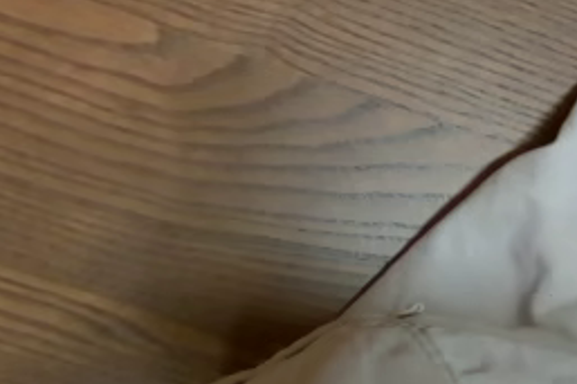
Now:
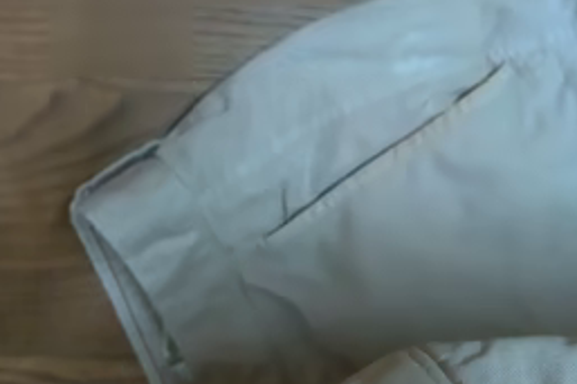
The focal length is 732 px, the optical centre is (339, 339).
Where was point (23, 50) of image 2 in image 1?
[223, 7]
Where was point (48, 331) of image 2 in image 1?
[158, 285]
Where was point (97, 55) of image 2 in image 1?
[292, 31]
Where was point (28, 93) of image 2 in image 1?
[214, 49]
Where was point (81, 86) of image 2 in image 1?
[267, 57]
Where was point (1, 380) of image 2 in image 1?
[96, 321]
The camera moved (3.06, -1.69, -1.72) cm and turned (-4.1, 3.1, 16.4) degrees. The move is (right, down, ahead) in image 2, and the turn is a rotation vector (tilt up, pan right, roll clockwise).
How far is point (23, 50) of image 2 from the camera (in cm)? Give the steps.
Same point in image 1: (223, 7)
Lens distortion: small
Without the rotation = (223, 7) rotated by (4.1, -3.1, -16.4) degrees = (76, -8)
Disparity in y = -8 − 50 = -58 px
Pixels from centre = -8 − 339 = -347 px
Depth = (focal length × move down − pixels from centre × move ahead) / disparity = (732 × (-1.69) − (-347) × (-1.72)) / (-58) = (-1237.08 − 596.84) / (-58) = -1833.92 / (-58) = 31.6 cm
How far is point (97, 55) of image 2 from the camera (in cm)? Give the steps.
Same point in image 1: (292, 31)
Lens distortion: small
Without the rotation = (292, 31) rotated by (4.1, -3.1, -16.4) degrees = (154, -2)
Disparity in x = 154 − 97 = 57 px
Pixels from centre = 154 − 339 = -185 px
Depth = (focal length × move right − pixels from centre × move ahead) / disparity = (732 × 3.06 − (-185) × (-1.72)) / 57 = (2239.92 − 318.2) / 57 = 1921.72 / 57 = 33.7 cm
